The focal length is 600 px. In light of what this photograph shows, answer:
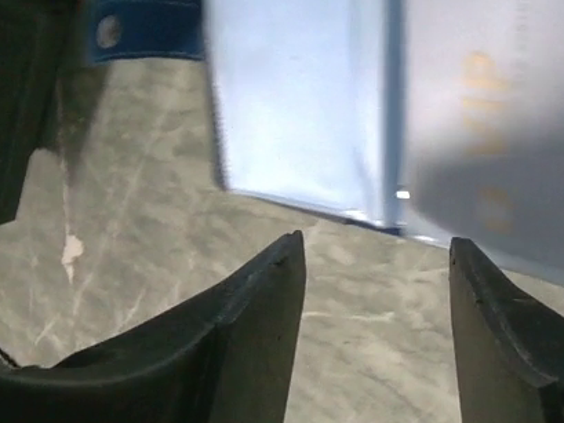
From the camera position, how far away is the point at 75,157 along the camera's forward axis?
0.29 m

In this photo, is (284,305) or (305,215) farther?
(305,215)

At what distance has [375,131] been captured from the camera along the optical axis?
16.4 centimetres

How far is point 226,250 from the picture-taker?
0.24m

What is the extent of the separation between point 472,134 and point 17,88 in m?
0.17

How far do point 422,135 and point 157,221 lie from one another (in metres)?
0.15

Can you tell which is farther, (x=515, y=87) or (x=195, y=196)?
(x=195, y=196)

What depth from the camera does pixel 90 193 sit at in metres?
0.29

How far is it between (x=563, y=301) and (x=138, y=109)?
174 mm

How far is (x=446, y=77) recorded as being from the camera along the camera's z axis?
0.460ft

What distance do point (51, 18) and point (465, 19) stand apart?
0.489 feet

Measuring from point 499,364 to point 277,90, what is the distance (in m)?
0.12

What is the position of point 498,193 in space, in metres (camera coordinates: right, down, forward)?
(0.053, -0.004, 0.141)

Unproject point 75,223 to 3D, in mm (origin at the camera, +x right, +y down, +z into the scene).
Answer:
(-97, 5, 312)

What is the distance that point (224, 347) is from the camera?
0.09 metres

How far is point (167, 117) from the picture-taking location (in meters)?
0.24

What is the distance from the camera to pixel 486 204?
145 millimetres

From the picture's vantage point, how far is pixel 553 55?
0.12m

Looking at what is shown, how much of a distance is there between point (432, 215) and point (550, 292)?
0.132ft

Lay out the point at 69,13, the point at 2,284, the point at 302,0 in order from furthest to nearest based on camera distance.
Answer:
the point at 2,284
the point at 69,13
the point at 302,0

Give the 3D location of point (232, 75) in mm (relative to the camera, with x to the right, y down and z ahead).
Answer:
(-15, -43, 190)

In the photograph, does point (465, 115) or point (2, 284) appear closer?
point (465, 115)

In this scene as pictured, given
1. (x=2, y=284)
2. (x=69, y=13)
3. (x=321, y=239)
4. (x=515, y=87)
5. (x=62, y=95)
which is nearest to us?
(x=515, y=87)
